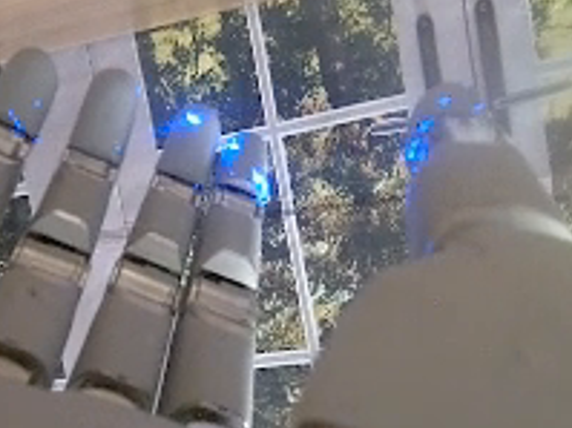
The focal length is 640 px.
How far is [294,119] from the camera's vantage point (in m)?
0.577

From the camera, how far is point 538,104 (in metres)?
0.542

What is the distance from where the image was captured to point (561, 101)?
1.768 ft

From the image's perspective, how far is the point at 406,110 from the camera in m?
0.559

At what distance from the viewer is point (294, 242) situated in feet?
1.941

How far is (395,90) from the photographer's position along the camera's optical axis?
0.559m

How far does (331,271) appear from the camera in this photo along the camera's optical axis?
590mm

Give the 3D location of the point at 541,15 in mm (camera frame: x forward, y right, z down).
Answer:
(534, 193, -140)

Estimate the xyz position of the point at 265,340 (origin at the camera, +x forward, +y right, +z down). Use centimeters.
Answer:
(60.9, -2.2, 11.2)

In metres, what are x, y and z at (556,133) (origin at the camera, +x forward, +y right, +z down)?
(0.542, 0.208, -0.057)

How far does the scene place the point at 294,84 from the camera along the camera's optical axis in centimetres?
57.4

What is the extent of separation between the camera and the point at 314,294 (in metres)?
0.595
